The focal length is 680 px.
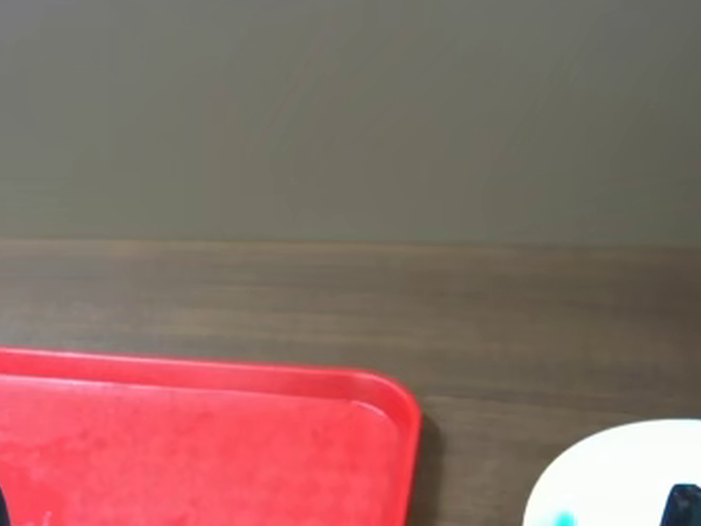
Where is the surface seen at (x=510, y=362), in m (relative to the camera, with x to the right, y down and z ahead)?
(0.105, 0.065, 0.449)

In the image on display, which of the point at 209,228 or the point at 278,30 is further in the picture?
the point at 209,228

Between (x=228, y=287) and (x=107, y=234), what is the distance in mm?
197

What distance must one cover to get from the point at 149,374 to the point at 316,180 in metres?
0.256

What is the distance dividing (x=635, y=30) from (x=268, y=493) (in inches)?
17.06

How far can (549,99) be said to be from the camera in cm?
55.8

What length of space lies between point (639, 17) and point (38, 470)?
52.0 centimetres

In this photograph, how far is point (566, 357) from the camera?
450 millimetres

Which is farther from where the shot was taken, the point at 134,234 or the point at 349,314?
the point at 134,234

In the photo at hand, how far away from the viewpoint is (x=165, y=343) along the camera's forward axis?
0.501 m

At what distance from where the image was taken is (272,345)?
48.8 centimetres

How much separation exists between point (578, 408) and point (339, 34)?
0.354 meters

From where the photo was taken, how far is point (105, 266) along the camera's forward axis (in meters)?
0.638

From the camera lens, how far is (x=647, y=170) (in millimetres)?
567

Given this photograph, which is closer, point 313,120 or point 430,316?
point 430,316

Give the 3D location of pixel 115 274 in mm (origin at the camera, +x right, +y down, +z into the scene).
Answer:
(-216, 11, 617)

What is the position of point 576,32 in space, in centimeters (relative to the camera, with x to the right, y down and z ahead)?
(17.7, -18.0, 53.2)

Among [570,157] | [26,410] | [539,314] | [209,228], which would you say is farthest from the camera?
[209,228]

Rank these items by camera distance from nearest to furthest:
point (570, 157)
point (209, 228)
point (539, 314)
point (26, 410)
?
point (26, 410) → point (539, 314) → point (570, 157) → point (209, 228)

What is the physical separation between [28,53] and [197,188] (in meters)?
0.202

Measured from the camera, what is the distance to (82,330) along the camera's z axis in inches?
20.73

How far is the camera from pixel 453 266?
0.586 metres

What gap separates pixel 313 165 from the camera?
622 millimetres
